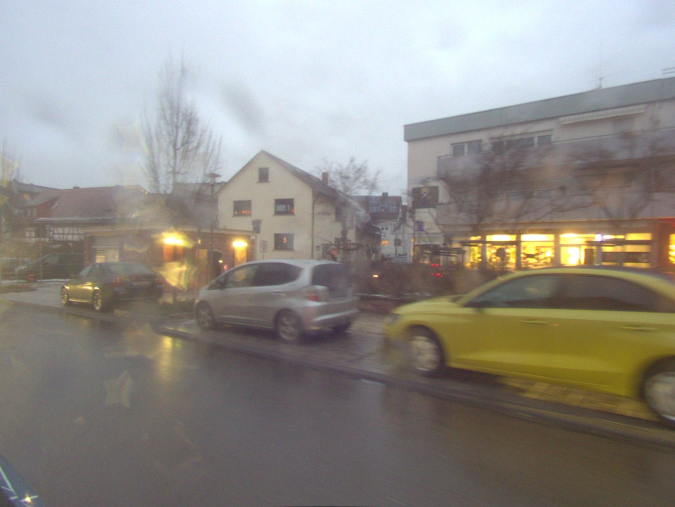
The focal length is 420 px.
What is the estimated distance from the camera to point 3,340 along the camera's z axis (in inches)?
306

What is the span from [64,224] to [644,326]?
58.5 meters

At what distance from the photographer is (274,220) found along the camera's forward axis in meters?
33.0

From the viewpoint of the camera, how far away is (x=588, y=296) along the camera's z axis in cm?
435

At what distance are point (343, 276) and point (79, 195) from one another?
58.9 m

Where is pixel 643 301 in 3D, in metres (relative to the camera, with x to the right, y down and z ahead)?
(2.90, 0.44, 4.06)

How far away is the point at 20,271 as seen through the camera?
2549 cm

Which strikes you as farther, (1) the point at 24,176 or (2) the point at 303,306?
(1) the point at 24,176

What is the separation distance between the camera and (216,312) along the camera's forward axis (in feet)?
28.6

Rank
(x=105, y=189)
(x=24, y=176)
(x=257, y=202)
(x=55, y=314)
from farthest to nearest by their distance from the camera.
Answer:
(x=105, y=189), (x=257, y=202), (x=24, y=176), (x=55, y=314)

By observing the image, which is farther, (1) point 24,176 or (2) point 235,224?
(2) point 235,224

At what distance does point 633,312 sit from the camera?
13.3 ft

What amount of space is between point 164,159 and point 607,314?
10992 mm

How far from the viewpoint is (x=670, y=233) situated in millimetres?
20724

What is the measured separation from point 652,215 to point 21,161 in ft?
98.7

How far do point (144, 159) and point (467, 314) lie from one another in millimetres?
9993

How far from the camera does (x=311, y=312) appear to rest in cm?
722

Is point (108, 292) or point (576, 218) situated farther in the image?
point (576, 218)

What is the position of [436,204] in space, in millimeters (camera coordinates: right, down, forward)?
(6369, -3080, 27382)

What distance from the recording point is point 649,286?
409 centimetres

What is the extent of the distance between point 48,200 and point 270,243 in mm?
40878

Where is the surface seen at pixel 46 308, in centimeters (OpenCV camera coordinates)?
(-952, 175, 1357)

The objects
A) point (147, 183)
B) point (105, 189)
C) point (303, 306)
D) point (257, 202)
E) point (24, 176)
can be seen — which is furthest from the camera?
point (105, 189)
